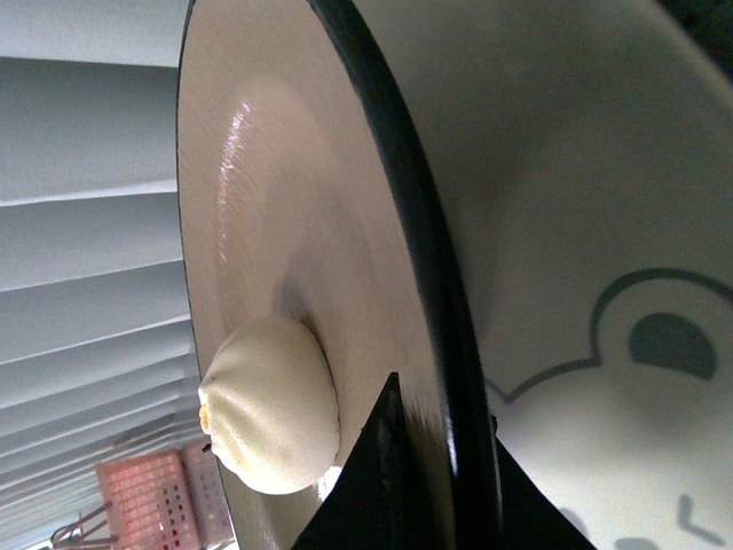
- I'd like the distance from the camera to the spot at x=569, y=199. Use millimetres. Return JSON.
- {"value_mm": 99}
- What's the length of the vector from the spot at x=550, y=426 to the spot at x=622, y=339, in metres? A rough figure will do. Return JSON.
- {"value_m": 0.03}
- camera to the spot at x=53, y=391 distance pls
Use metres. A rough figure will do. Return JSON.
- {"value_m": 0.62}
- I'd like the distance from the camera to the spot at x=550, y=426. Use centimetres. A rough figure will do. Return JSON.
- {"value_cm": 12}
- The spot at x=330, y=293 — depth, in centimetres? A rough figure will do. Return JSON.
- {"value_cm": 14}
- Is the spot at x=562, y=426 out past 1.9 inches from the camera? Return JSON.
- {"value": true}
